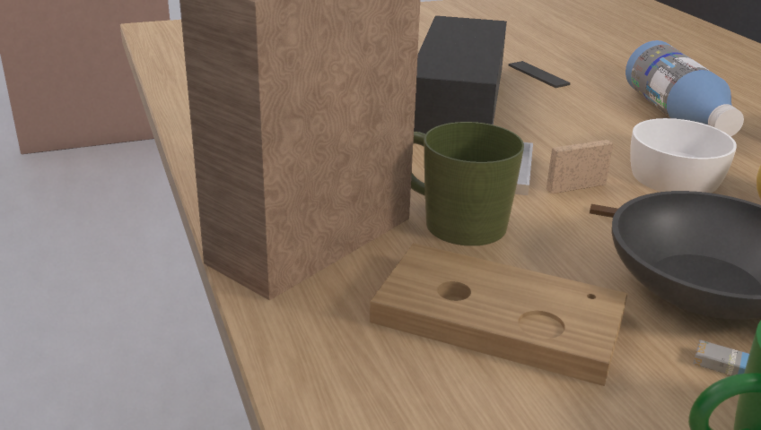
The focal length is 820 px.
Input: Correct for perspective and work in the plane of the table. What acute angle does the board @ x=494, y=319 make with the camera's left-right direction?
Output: 22°
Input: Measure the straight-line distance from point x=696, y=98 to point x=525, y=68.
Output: 244 mm
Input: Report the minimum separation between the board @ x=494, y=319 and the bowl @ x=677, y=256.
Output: 13 mm
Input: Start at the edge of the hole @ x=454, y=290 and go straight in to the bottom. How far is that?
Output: 13 mm
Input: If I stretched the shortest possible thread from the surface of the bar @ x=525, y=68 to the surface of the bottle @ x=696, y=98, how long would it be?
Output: 64 mm
